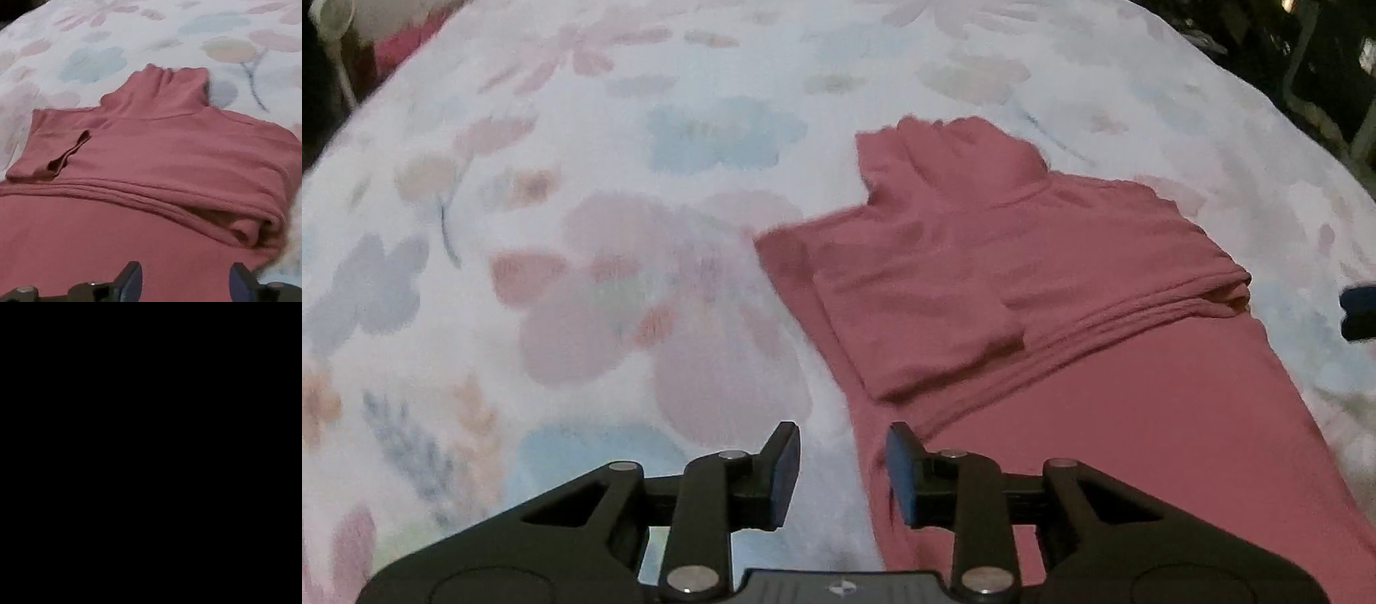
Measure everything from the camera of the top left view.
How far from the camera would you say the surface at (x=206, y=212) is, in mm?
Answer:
273 mm or so.
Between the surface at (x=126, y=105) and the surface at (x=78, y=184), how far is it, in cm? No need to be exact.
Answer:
About 16 cm, straight-line.
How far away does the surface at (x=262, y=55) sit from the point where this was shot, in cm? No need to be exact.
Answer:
Estimated at 48 cm.
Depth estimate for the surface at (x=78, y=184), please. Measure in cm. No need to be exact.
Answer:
Approximately 35 cm.
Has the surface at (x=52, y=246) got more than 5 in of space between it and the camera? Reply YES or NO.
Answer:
YES
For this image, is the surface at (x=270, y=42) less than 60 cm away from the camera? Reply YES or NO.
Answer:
YES
